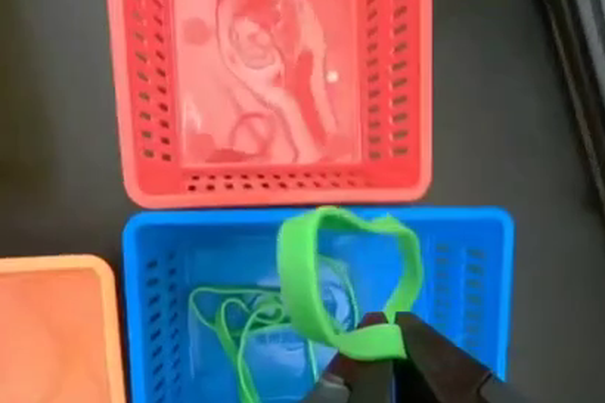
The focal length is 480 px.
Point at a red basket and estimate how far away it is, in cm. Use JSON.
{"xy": [275, 80], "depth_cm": 22.6}
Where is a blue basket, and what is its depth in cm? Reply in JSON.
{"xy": [189, 250], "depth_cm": 22.9}
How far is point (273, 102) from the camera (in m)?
0.227
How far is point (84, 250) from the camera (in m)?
0.221
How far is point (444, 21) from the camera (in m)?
0.245
